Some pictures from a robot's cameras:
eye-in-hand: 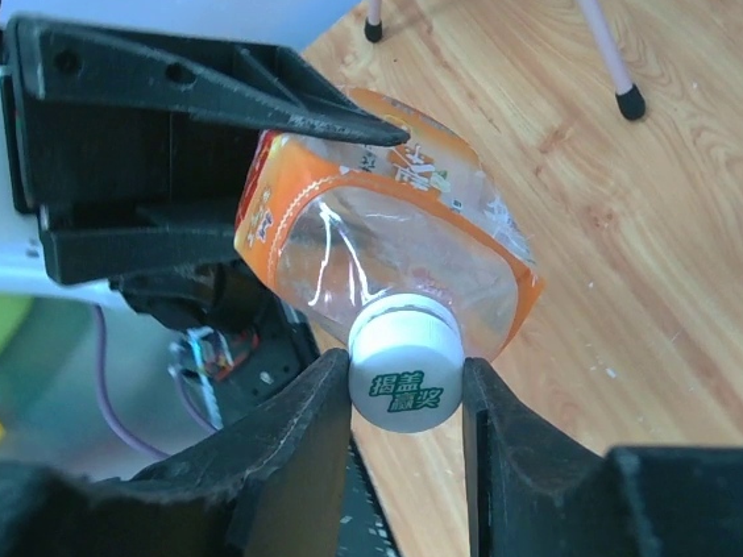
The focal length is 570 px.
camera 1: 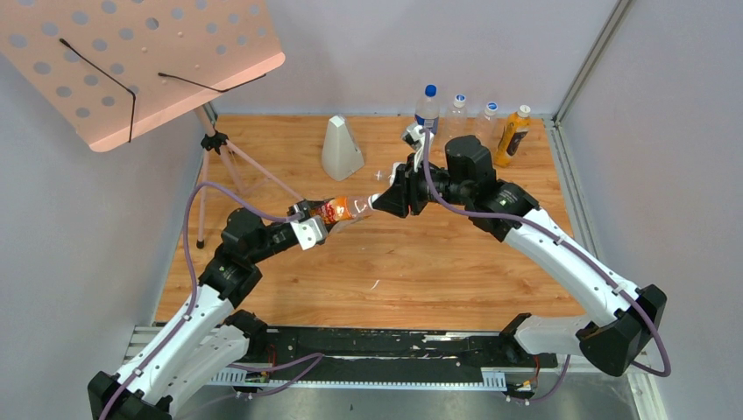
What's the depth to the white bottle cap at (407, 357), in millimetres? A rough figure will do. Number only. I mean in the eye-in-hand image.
133
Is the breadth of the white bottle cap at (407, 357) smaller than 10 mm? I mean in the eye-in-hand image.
No.
